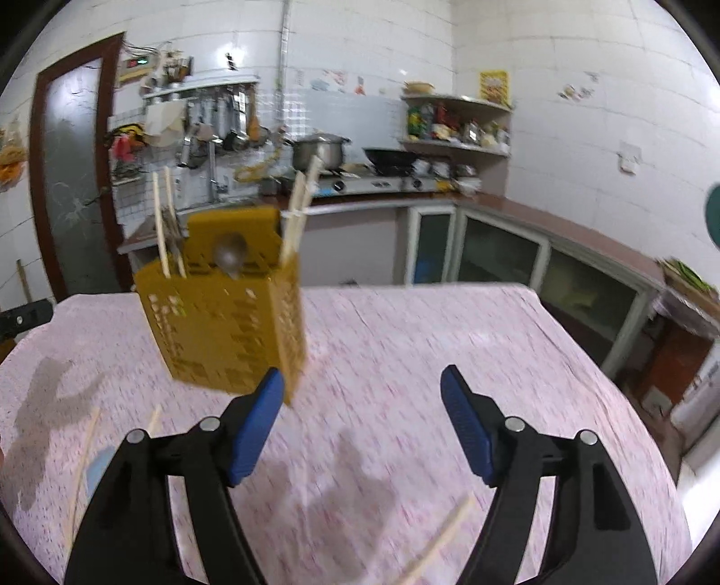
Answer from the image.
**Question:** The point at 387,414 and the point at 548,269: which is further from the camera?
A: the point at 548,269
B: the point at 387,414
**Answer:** A: the point at 548,269

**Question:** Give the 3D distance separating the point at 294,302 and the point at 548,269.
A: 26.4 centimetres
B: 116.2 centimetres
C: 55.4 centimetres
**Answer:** B: 116.2 centimetres

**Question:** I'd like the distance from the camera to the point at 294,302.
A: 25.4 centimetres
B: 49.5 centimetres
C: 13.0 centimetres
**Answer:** A: 25.4 centimetres

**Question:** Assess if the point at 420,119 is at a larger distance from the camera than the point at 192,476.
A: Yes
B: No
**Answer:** A: Yes

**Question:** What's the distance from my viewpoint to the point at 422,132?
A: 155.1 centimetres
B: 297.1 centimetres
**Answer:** A: 155.1 centimetres

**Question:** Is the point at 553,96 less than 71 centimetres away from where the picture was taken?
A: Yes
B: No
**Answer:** B: No

